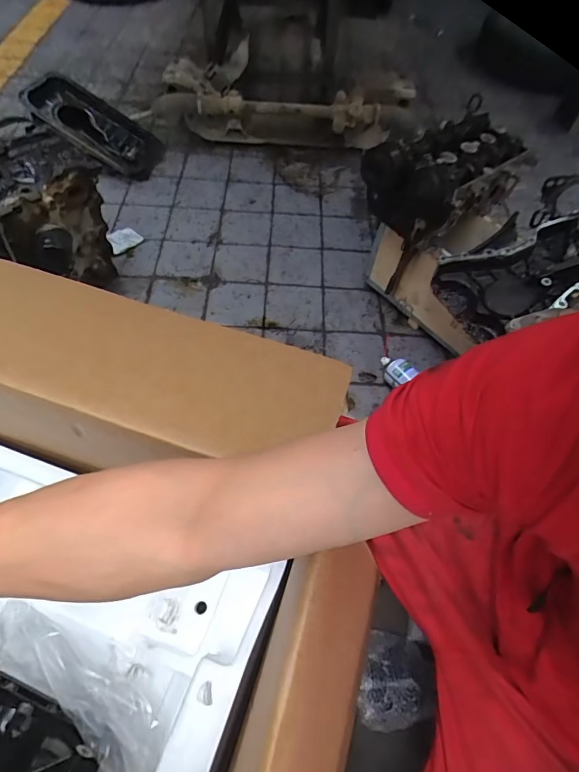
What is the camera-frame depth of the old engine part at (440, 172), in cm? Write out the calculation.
Edge pixels: (376, 217), (486, 112)
Real span parallel to the image plane ≈ 32.0 cm
Span in pixels = √((486 − 376)² + (217 − 112)²) = 152 px
Focal length ≈ 420 px
Distance from the camera = focal length × real span ÷ span in pixels = 420 × 32.0 ÷ 152 = 88.4 cm
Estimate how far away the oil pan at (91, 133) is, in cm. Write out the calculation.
Edge pixels: (30, 84), (155, 166)
Real span parallel to the image plane ≈ 48.9 cm
Span in pixels = √((155 − 30)² + (166 − 84)²) = 149 px
Distance from the camera = focal length × real span ÷ span in pixels = 420 × 48.9 ÷ 149 = 137.8 cm
